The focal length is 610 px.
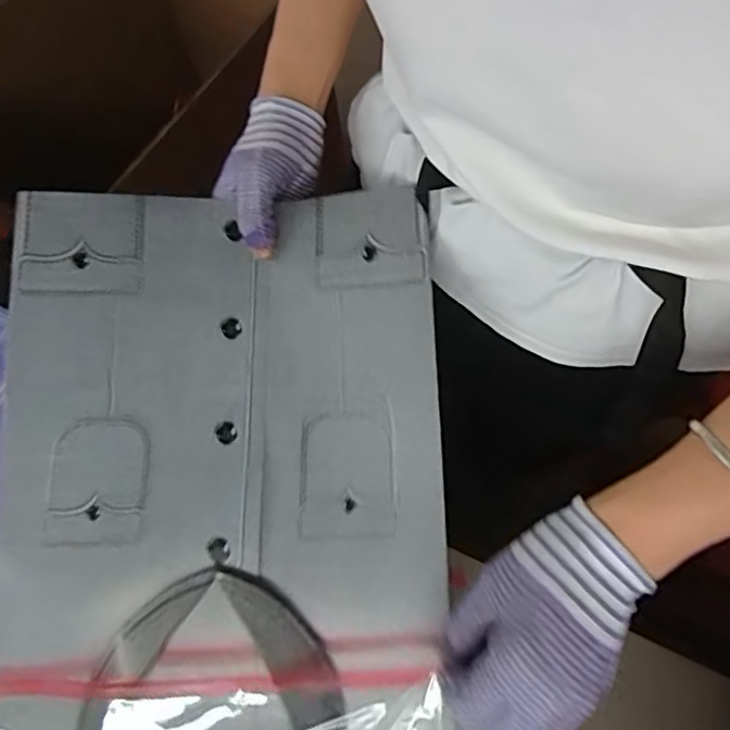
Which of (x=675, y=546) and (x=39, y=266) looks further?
(x=39, y=266)

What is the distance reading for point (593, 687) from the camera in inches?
12.62

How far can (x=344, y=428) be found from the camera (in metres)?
0.407

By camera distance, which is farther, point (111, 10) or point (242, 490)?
point (111, 10)

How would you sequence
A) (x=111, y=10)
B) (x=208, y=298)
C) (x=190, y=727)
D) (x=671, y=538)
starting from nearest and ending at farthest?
(x=671, y=538), (x=190, y=727), (x=208, y=298), (x=111, y=10)

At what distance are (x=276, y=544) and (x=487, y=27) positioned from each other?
0.317 metres

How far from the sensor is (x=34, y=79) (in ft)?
3.322

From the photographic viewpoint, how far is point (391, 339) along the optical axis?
1.313ft

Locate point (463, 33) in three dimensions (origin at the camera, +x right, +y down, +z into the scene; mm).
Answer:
(40, -136, 227)

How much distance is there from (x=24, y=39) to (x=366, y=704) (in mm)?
1123

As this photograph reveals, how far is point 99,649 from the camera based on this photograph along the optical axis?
0.389 meters

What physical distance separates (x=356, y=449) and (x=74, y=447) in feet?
0.595

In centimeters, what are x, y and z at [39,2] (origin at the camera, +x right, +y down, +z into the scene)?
(-56.2, -63.0, 97.1)

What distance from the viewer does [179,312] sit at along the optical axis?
41.5 cm

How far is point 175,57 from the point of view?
1.189 meters

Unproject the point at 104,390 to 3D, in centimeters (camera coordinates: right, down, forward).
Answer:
(-17.0, 1.2, 40.9)

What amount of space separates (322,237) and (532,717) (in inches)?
11.53

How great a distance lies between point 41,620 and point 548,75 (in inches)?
16.01

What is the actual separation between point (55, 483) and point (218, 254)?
0.177 m

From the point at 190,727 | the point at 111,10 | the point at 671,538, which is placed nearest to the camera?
the point at 671,538

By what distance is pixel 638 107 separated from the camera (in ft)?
0.676

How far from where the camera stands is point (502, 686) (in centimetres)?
32.2
